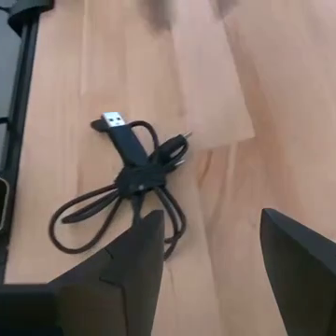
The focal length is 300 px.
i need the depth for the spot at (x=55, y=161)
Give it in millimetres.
255 mm
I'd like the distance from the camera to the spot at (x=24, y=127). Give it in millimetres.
286 mm
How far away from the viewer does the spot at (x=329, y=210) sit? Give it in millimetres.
171 mm
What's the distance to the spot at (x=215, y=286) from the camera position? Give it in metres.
0.174 m
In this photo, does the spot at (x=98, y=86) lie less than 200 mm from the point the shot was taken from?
no
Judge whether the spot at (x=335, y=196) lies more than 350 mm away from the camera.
no
